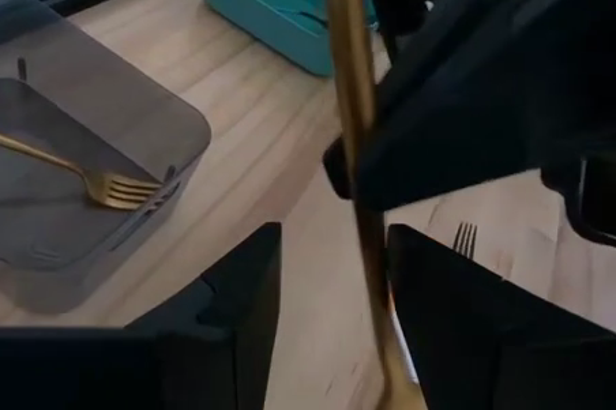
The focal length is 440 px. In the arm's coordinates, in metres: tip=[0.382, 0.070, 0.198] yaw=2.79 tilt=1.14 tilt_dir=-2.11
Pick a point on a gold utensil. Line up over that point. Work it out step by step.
Gold utensil: at (120, 192)
Going straight down, the gripper lands at: (340, 246)
Offset right in the image ≈ -0.074 m
Offset up in the image ≈ 0.142 m
Image right, in the arm's axes = (cos(yaw), sin(yaw)) = (cos(2.79), sin(2.79)) = (-0.939, 0.344)
Image up, in the arm's axes = (-sin(yaw), cos(yaw)) = (-0.344, -0.939)
Move = offset right × image right + offset up × image up = -0.074 × (-0.939, 0.344) + 0.142 × (-0.344, -0.939) = (0.021, -0.159) m
Target = tip + move = (0.382, 0.070) + (0.021, -0.159) = (0.403, -0.089) m
Distance to move = √(0.021² + (-0.159)²) = 0.160 m
Lined up before the move (within 0.02 m)? 0.160 ≥ 0.02, so no
